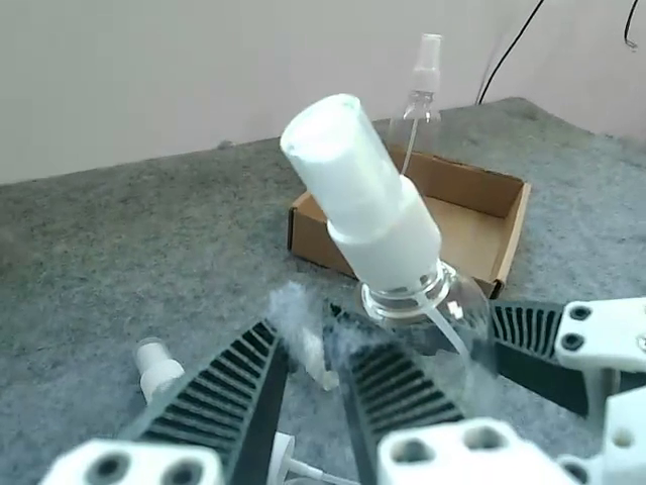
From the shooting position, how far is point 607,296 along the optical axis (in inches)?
13.38

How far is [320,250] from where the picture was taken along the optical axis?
0.331 meters

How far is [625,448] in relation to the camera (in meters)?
0.087

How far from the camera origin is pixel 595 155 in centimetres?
55.2

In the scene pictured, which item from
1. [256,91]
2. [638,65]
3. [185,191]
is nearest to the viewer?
[185,191]

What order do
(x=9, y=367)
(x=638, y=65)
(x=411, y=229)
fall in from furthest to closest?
(x=638, y=65) → (x=9, y=367) → (x=411, y=229)

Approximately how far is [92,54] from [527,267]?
15.47 inches

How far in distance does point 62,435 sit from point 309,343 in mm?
176

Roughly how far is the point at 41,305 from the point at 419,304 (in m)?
0.265

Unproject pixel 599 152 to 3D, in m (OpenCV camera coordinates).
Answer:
(0.339, -0.110, 0.562)

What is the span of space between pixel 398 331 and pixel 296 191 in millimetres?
321

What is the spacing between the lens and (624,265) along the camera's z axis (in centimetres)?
37.4

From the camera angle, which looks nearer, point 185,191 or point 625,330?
point 625,330

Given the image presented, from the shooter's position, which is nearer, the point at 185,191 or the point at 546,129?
the point at 185,191

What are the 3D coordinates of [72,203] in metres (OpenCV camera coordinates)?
(-0.207, -0.032, 0.379)

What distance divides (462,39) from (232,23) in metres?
0.314

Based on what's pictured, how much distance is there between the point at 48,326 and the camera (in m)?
0.274

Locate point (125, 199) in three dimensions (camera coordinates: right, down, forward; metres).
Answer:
(-0.168, -0.036, 0.391)

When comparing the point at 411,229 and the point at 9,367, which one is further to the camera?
the point at 9,367

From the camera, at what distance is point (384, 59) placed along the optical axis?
0.537 meters

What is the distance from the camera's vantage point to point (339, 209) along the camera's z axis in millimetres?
100

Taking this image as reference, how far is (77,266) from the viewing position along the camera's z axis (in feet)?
1.046

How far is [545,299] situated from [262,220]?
0.226m
